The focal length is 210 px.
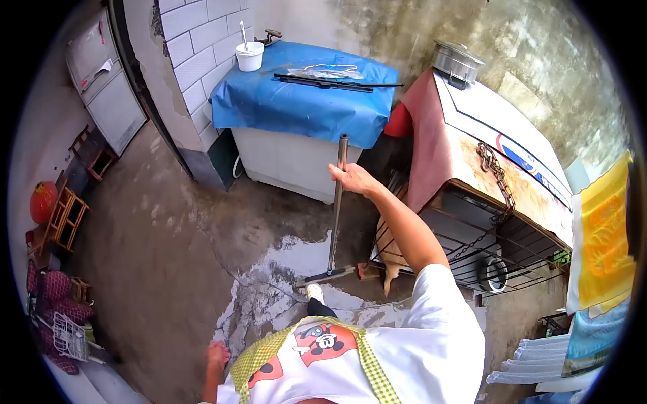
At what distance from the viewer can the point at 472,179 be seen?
45.9 cm

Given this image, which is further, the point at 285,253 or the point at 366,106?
the point at 285,253

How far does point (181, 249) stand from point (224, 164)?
65.6 cm

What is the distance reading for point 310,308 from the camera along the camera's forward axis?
3.283 ft

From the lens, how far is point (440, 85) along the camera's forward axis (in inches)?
26.70

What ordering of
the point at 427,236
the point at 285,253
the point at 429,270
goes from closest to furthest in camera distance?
the point at 429,270
the point at 427,236
the point at 285,253

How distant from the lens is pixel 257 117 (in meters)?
0.80

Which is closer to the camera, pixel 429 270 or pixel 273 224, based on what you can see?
pixel 429 270

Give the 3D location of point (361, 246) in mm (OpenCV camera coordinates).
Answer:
(236, 243, 1336)

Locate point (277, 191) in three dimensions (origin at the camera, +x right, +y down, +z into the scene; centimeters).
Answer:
(-35.6, -13.1, 149.7)

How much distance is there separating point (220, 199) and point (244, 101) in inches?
33.71

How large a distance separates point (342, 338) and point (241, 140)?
1.11m

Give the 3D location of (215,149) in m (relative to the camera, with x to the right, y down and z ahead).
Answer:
(-0.681, -0.377, 1.121)

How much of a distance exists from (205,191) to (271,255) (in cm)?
71.6

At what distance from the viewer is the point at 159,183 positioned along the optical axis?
4.349ft

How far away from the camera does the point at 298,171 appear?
1.20 m

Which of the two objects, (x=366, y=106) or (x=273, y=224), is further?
(x=273, y=224)

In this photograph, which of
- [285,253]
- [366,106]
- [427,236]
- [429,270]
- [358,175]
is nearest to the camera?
[429,270]

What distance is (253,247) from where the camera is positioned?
1278 millimetres

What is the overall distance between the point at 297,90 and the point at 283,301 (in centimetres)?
115.5

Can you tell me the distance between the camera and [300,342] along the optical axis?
10.06 inches

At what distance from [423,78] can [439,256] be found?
38.94 inches

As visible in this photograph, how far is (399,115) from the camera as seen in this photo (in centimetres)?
113.7
